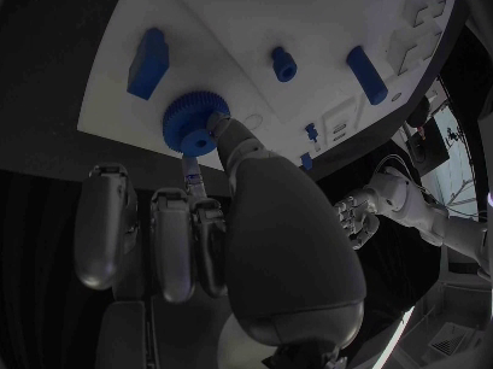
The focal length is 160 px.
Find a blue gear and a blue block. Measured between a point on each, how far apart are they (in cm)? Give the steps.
Blue gear: at (186, 118), depth ~ 11.2 cm
Blue block: at (150, 64), depth ~ 5.7 cm
Offset across the image ~ 0.4 cm
Depth offset = 11.2 - 5.7 = 5.5 cm
Total distance = sqrt(offset across the image**2 + depth offset**2) = sqrt(0.4**2 + 5.5**2) = 5.5 cm
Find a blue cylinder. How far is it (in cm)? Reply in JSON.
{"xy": [358, 62], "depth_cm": 8.9}
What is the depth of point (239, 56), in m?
0.085
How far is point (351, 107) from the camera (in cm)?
17.6
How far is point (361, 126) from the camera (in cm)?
24.2
